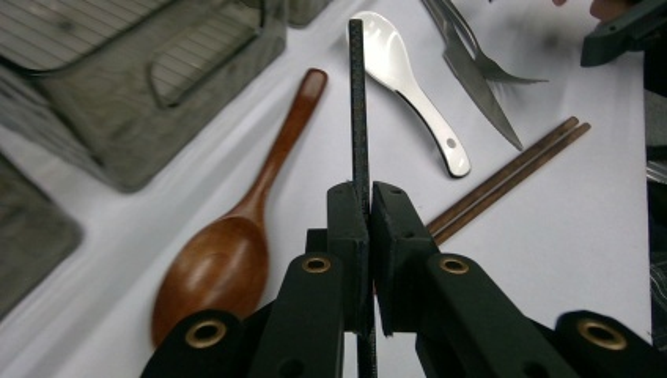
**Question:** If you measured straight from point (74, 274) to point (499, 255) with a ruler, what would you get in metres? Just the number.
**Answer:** 0.206

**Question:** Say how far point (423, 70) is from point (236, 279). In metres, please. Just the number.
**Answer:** 0.198

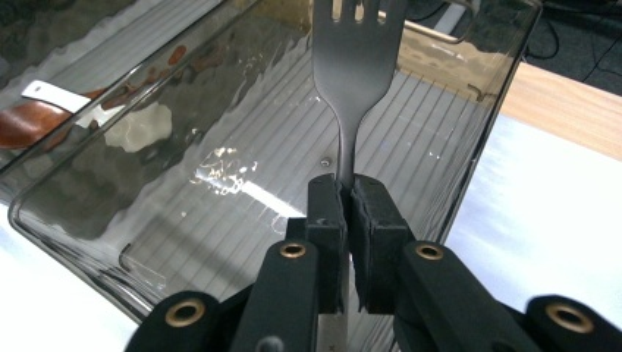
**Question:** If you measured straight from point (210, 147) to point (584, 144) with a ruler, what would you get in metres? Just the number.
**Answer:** 0.283

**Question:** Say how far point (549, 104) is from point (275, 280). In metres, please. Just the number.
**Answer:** 0.300

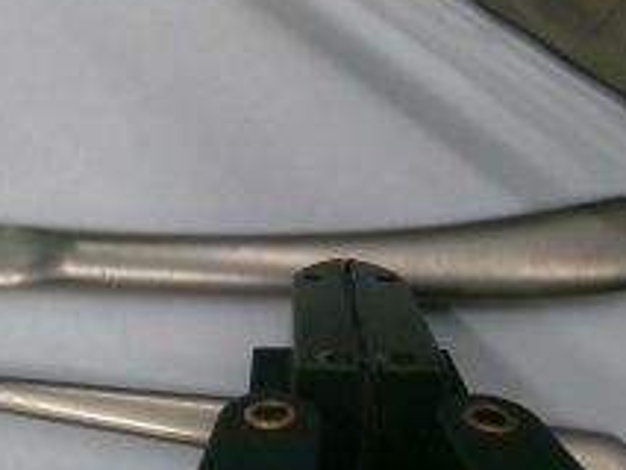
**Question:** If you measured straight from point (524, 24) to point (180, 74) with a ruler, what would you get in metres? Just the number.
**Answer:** 0.069

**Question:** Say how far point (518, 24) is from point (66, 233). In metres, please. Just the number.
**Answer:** 0.099

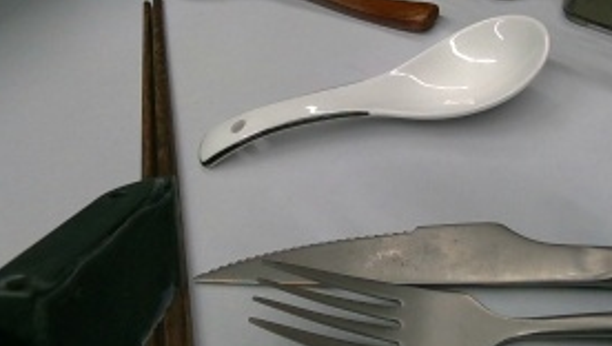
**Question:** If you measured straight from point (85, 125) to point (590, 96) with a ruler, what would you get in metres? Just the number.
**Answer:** 0.212

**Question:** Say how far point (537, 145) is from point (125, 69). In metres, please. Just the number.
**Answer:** 0.198

